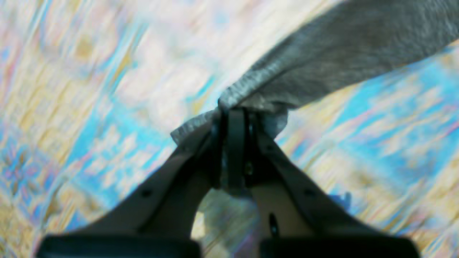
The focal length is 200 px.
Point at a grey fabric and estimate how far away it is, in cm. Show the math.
Pixel: (372, 36)
Edges: (320, 16), (354, 82)
Size in pixels = sqrt((354 - 320)^2 + (82 - 16)^2) = 74 px
Real size ≈ 6.2 cm
Distance = focal length * real size / size in pixels = 200 * 6.2 / 74 = 16.8 cm
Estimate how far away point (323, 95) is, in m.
0.170
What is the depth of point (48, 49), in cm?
19.7
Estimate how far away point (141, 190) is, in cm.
6.4
